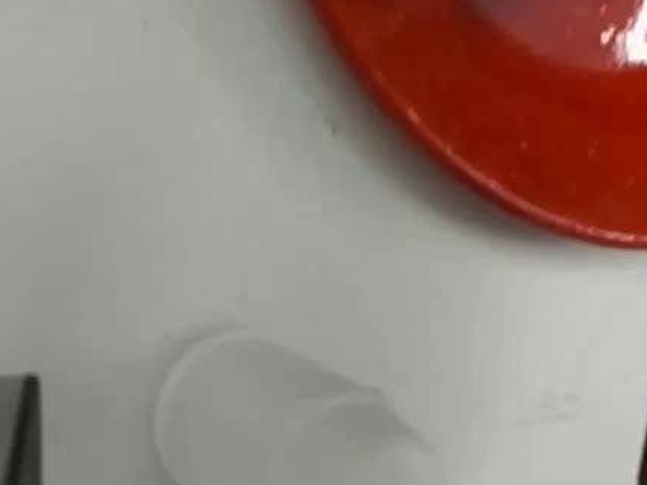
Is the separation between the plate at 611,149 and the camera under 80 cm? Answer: Yep.
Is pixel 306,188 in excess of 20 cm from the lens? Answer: Yep.
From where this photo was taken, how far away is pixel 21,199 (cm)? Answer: That's 25.5 cm.
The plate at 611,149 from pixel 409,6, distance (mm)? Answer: My estimate is 73 mm.
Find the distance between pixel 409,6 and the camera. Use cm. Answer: It's roughly 28.9 cm from the lens.
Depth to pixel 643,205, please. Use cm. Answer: That's 31.9 cm.
